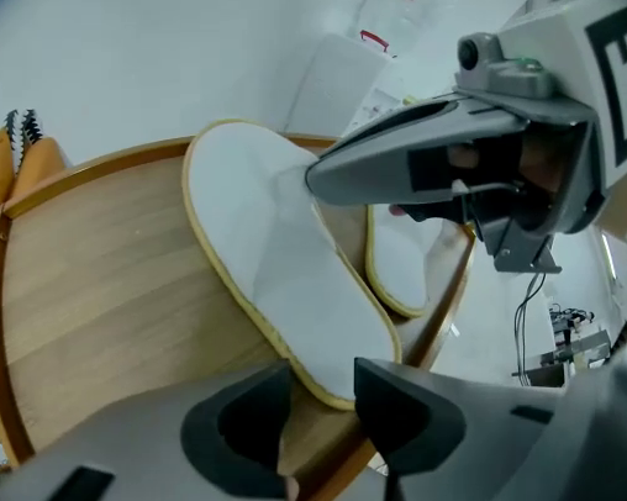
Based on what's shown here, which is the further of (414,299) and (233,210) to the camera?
(414,299)

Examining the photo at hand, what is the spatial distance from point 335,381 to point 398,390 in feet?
0.21

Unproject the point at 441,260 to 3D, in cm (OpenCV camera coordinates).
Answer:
(18.2, 1.2, 23.4)

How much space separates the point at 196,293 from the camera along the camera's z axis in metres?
0.10

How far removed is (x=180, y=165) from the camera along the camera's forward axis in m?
0.15

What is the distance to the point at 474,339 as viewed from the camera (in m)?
1.35

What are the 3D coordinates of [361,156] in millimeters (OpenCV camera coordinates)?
(20, -40, 74)

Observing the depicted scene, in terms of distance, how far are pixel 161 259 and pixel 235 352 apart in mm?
78

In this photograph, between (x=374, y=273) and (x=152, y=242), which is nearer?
(x=152, y=242)

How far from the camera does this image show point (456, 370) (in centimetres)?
113.7

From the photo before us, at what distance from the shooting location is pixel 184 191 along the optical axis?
12.9 centimetres

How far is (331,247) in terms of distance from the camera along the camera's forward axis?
0.16m

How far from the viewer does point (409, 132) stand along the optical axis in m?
0.07

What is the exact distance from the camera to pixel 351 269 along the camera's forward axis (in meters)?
0.15

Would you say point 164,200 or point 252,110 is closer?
point 164,200

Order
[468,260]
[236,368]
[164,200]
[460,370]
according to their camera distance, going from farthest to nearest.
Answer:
1. [460,370]
2. [468,260]
3. [164,200]
4. [236,368]

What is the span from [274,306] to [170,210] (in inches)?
4.31

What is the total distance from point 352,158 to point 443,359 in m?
1.74

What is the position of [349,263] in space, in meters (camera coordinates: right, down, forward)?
(0.033, 0.012, 0.168)

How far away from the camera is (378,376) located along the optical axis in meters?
0.07

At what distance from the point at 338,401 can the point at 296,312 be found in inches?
2.61

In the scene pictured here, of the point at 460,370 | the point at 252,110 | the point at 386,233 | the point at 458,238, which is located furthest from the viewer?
the point at 460,370

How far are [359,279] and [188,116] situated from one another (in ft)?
2.53
